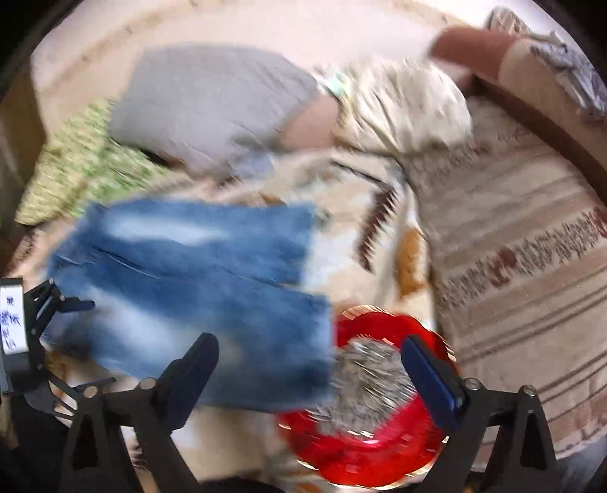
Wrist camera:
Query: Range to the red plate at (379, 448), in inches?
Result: 7.3 inches.
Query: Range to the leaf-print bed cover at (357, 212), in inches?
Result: 16.0 inches.
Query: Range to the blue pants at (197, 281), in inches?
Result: 10.2 inches.
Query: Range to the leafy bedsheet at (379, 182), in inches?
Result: 18.2 inches.
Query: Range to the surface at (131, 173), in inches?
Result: 17.7 inches.
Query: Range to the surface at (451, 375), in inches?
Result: 2.8 inches.
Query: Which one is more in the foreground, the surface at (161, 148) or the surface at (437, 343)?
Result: The surface at (437, 343).
